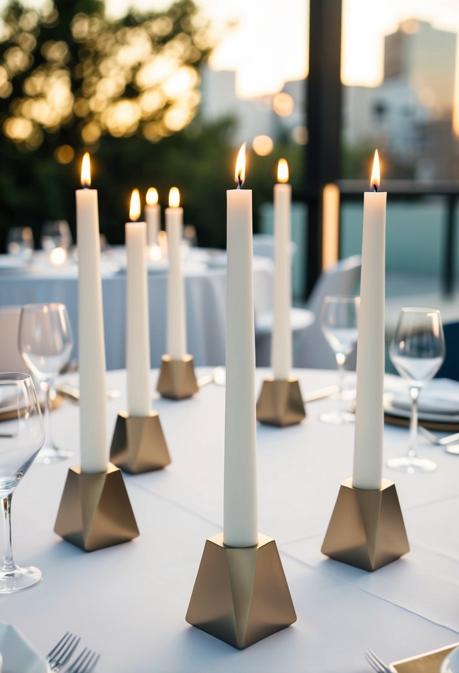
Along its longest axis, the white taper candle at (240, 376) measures 294mm.
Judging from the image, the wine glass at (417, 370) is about 170mm long.
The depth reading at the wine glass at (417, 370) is 1162mm.
